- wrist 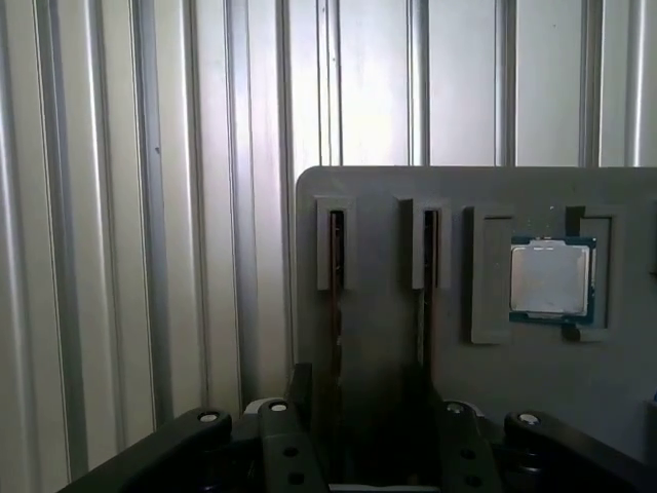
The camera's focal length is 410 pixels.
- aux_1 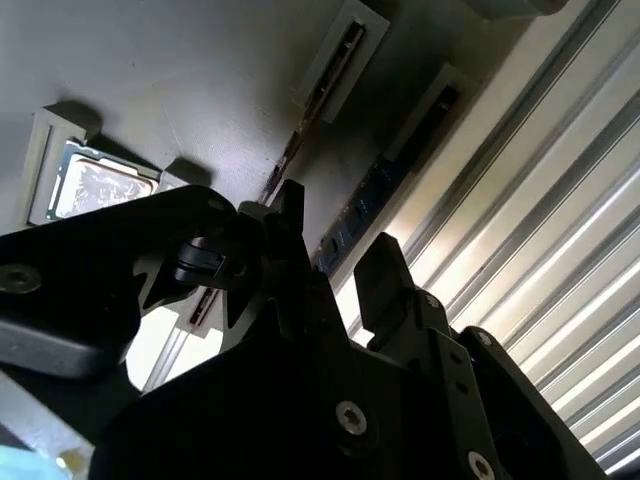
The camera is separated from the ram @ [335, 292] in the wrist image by 0.17 metres.
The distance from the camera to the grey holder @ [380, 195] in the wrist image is 0.17 metres.
